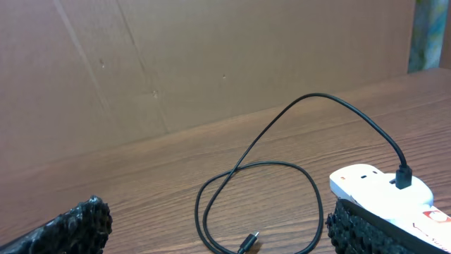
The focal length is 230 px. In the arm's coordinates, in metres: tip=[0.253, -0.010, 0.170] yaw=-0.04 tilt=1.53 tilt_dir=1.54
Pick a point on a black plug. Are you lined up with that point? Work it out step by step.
Black plug: pixel (404, 171)
Spot straight below the gripper: below the picture
Error right in the picture ≈ 0.157 m
Error up in the picture ≈ 0.111 m
Picture right, in the arm's axes = (cos(yaw), sin(yaw)) = (cos(-0.04), sin(-0.04)) = (0.999, -0.040)
Picture up, in the arm's axes = (-sin(yaw), cos(yaw)) = (0.040, 0.999)
Move = error right · picture right + error up · picture up = 0.157 · (0.999, -0.040) + 0.111 · (0.040, 0.999) = (0.161, 0.105) m
Target = tip + move = (0.253, -0.010) + (0.161, 0.105) = (0.414, 0.095) m
Distance to move = √(0.161² + 0.105²) = 0.192 m
Lined up (within 0.02 m)? 0.192 ≥ 0.02, so no
